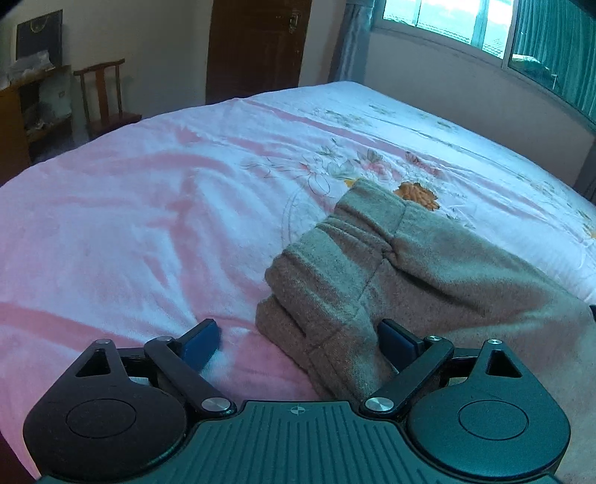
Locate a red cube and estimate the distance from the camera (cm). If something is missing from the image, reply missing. missing
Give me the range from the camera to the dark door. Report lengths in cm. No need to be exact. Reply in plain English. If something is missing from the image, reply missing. It's about 148cm away.
